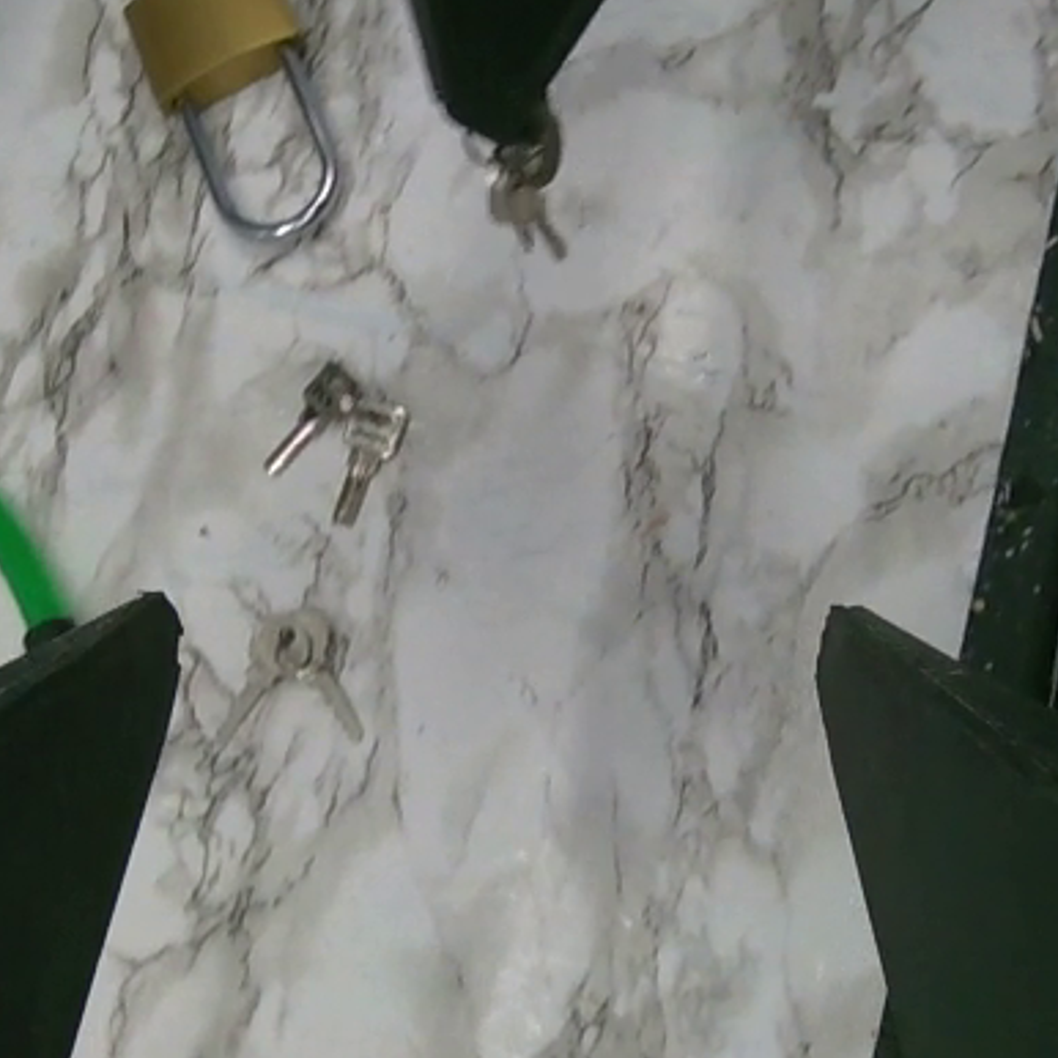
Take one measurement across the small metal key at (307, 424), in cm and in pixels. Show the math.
True size: about 4.2 cm
Endpoints: (267, 473), (350, 374)
Size in the image = sqrt((350 - 267)^2 + (473 - 374)^2) = 129 px
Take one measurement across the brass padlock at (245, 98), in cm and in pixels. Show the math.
True size: about 4.8 cm
Endpoints: (187, 125), (307, 72)
Size in the image = sqrt((307 - 187)^2 + (125 - 72)^2) = 131 px
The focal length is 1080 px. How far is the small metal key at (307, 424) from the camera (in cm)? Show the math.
Depth = focal length * true size / size in the image = 1080 * 4.2 / 129 = 35.2 cm
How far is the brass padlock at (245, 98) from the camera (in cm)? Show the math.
Depth = focal length * true size / size in the image = 1080 * 4.8 / 131 = 39.6 cm
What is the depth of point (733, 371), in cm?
32.5
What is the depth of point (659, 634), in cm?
31.3
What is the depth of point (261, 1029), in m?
0.311
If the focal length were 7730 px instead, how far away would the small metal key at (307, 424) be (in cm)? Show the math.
Depth = focal length * true size / size in the image = 7730 * 4.2 / 129 = 251.7 cm
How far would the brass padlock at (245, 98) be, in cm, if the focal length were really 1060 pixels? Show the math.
Depth = focal length * true size / size in the image = 1060 * 4.8 / 131 = 38.8 cm
